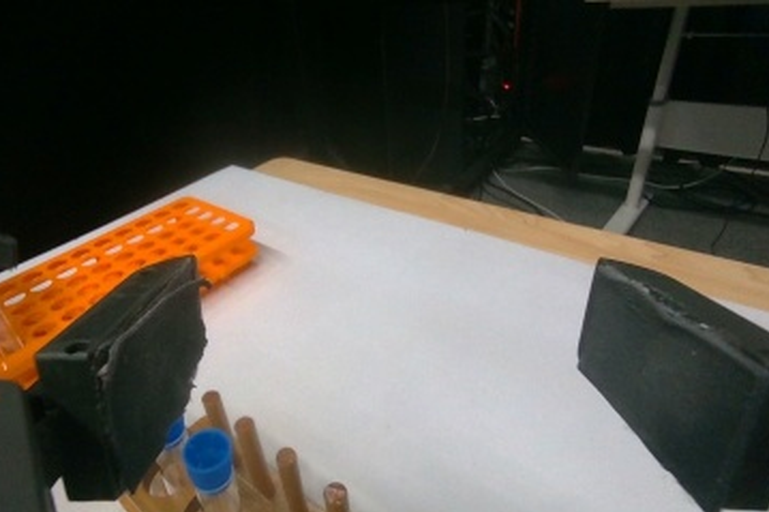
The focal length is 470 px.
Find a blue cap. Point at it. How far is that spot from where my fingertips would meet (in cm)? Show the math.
Where the fingertips would meet: at (381, 283), depth ≈ 11.2 cm
Blue cap: at (206, 448), depth ≈ 15.8 cm
Forward = object depth - fingertip depth = 15.8 - 11.2 = 4.6 cm
Right of the fingertips ≈ -5.6 cm
Down from the fingertips ≈ 5.9 cm
Distance = √(forward² + right² + down²) = √(4.6² + (-5.6)² + 5.9²) = 9.3 cm
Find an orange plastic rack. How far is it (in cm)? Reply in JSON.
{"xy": [46, 294], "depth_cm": 39.1}
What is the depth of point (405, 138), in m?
1.685
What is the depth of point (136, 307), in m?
0.073
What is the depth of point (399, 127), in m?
1.668
